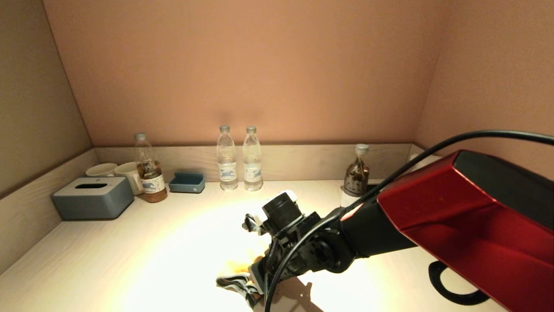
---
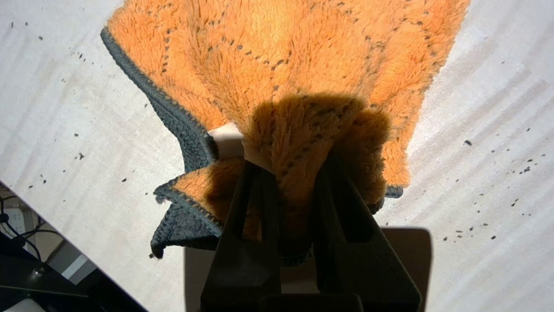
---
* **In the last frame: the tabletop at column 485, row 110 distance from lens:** 142 millimetres
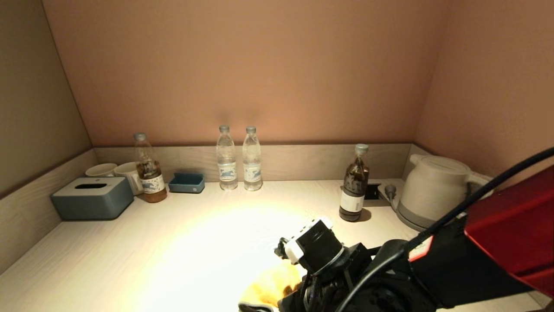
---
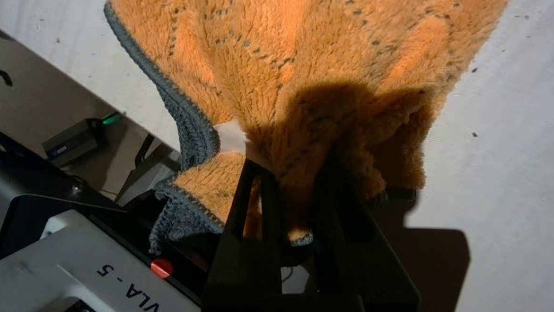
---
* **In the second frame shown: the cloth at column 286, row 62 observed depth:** 110 millimetres
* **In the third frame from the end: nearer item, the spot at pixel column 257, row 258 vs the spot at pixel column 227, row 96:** the spot at pixel column 257, row 258
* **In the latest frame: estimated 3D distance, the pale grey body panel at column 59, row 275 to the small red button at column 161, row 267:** 79 millimetres
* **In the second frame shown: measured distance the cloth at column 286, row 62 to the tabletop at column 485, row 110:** 98 millimetres
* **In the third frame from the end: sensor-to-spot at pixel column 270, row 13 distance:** 113 millimetres
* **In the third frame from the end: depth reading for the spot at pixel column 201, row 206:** 115 millimetres
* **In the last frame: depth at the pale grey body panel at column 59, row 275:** 220 millimetres
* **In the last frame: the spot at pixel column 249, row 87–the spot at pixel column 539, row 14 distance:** 111 millimetres
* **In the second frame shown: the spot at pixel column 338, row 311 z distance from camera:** 60 millimetres
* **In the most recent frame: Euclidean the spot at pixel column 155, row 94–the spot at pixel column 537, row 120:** 161 millimetres
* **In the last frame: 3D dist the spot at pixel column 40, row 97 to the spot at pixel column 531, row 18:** 1249 millimetres
